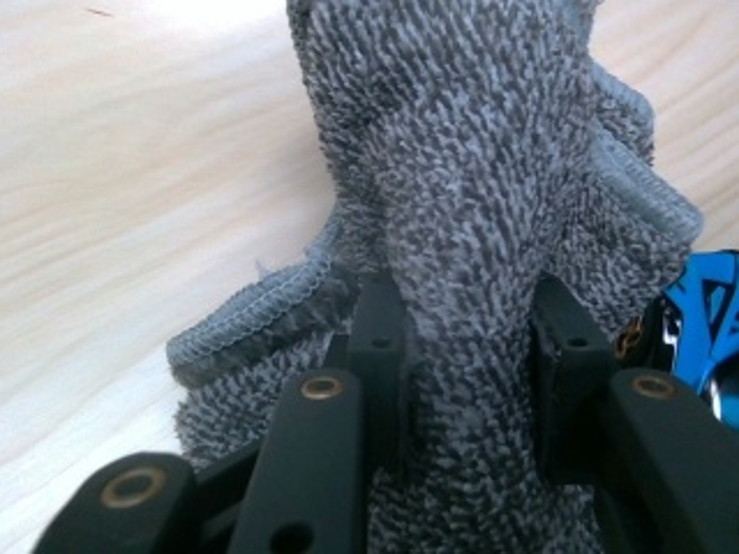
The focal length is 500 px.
the depth at the spot at pixel (x=493, y=238)? (Unit: centimetres) Write numbers in words.
seven centimetres
From the camera's point of view, which is nearer: the spot at pixel (x=275, y=139) or the spot at pixel (x=710, y=49)?
the spot at pixel (x=275, y=139)
Please tell me the depth of the spot at pixel (x=379, y=220) as seen from the camera. (Unit: centimetres) Write numbers in words.
nine centimetres
